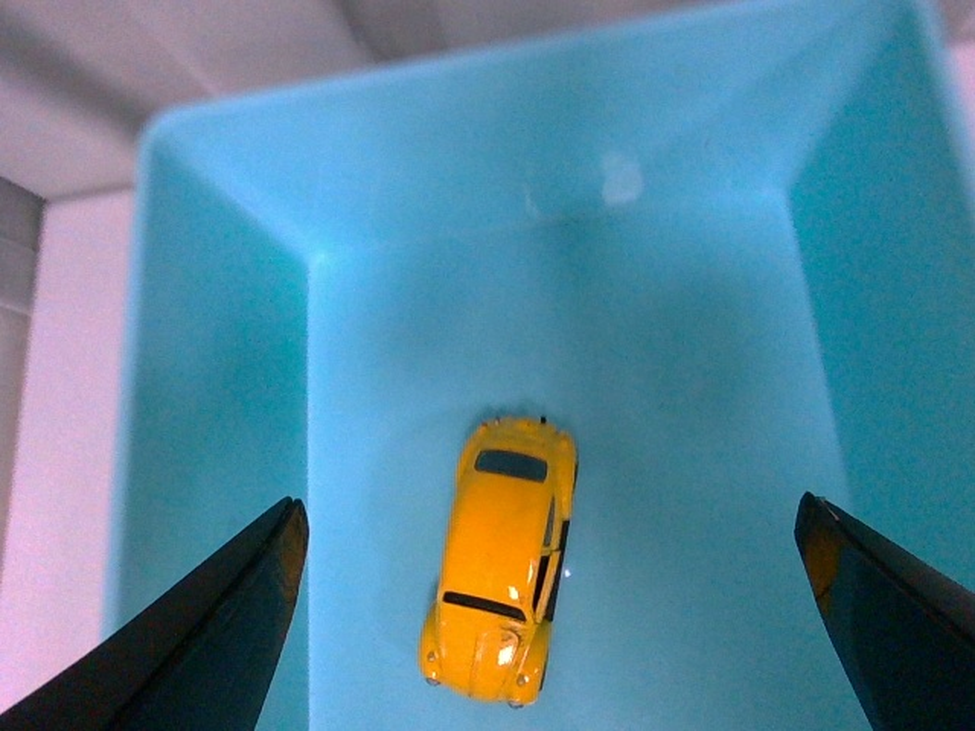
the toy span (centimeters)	9.8
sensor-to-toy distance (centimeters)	19.7
